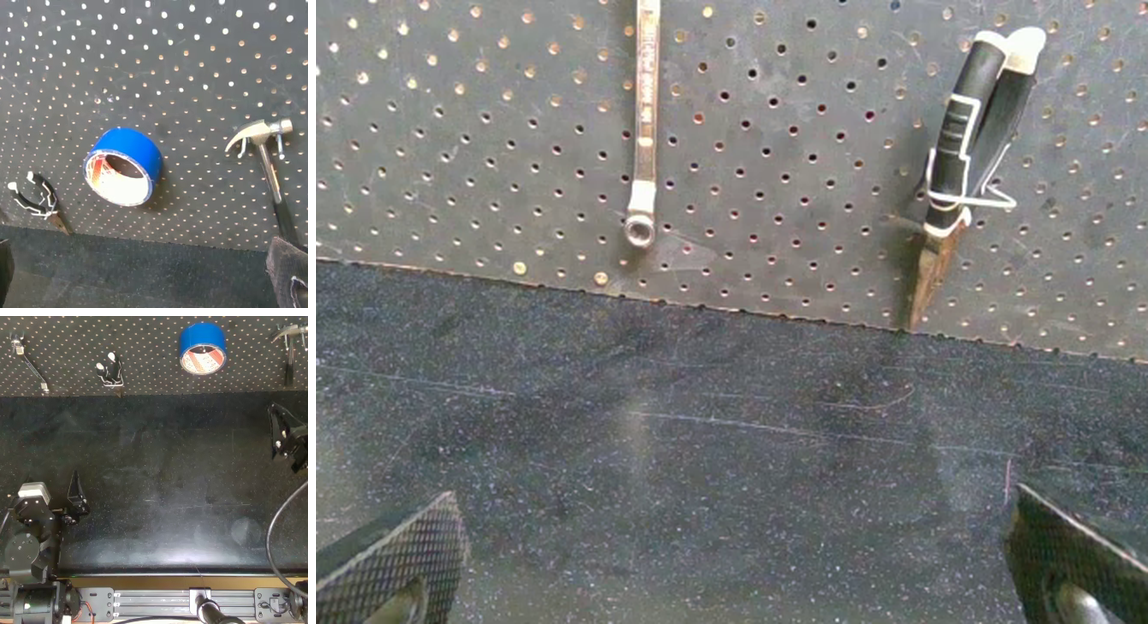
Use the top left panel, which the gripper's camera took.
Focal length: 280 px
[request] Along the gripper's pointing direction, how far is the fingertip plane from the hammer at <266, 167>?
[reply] 20.1 centimetres forward.
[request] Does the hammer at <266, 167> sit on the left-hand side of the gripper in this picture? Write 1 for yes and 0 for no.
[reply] 0
